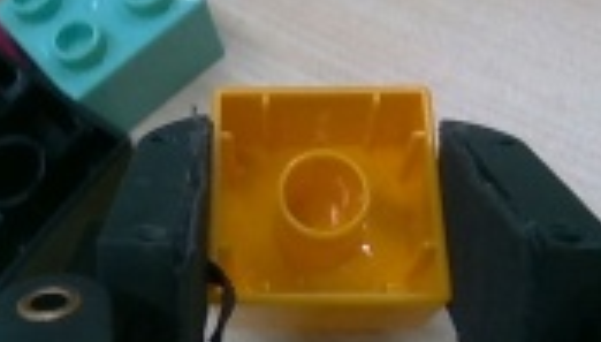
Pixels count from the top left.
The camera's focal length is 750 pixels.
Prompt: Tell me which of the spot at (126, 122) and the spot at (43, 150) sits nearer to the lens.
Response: spot at (43, 150)

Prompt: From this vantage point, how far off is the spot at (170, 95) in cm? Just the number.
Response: 15.0

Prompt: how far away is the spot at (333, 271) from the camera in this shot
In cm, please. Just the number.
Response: 10.0

